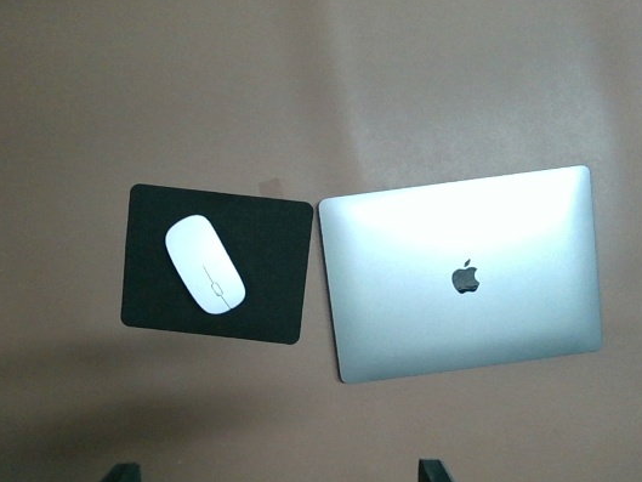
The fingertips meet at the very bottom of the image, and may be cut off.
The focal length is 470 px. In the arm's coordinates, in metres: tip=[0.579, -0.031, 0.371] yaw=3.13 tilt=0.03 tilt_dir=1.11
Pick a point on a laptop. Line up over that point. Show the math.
Laptop: at (471, 273)
Going straight down, the gripper lands at: (307, 311)
Offset right in the image: about 0.184 m
Offset up in the image: about 0.040 m
Image right, in the arm's axes = (cos(yaw), sin(yaw)) = (cos(3.13), sin(3.13)) = (-1.000, 0.012)
Image up, in the arm's axes = (-sin(yaw), cos(yaw)) = (-0.012, -1.000)
Move = offset right * image right + offset up * image up = 0.184 * (-1.000, 0.012) + 0.040 * (-0.012, -1.000) = (-0.184, -0.038) m
Goal = tip + move = (0.579, -0.031) + (-0.184, -0.038) = (0.395, -0.069) m
Length of the move = sqrt((-0.184)^2 + (-0.038)^2) = 0.188 m
Lined up before the move (within 0.02 m)? 0.188 >= 0.02, so no
